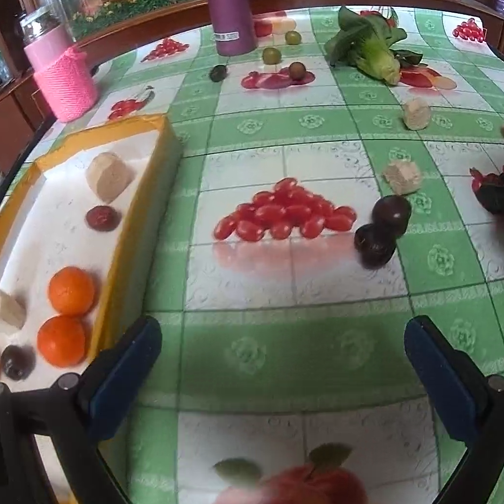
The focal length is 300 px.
Teleop here, how wide is the dark fruit at pixel <390, 213> so I can set the jaws?

The dark fruit at pixel <390, 213> measures 0.023 m across.

Out of the yellow-rimmed tray and the dark fruit at pixel <390, 213>, which is closer in?

Between the dark fruit at pixel <390, 213> and the yellow-rimmed tray, the nearer to the camera turns out to be the dark fruit.

Straight-line distance, the dark fruit at pixel <390, 213> to the purple flask at pixel <222, 6>?

Taking depth into account, the dark fruit at pixel <390, 213> and the purple flask at pixel <222, 6> are 0.368 m apart.

